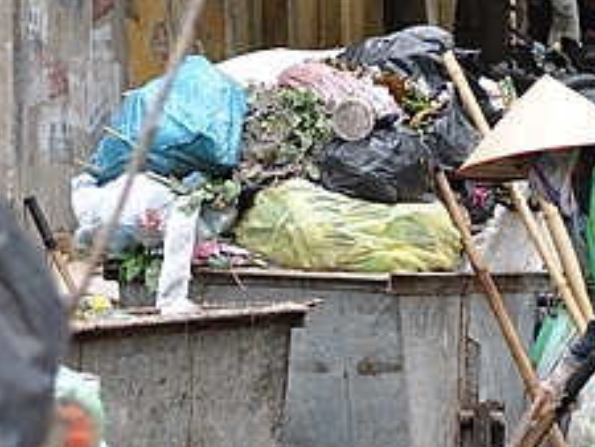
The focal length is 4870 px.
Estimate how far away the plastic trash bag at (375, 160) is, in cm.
1493.3
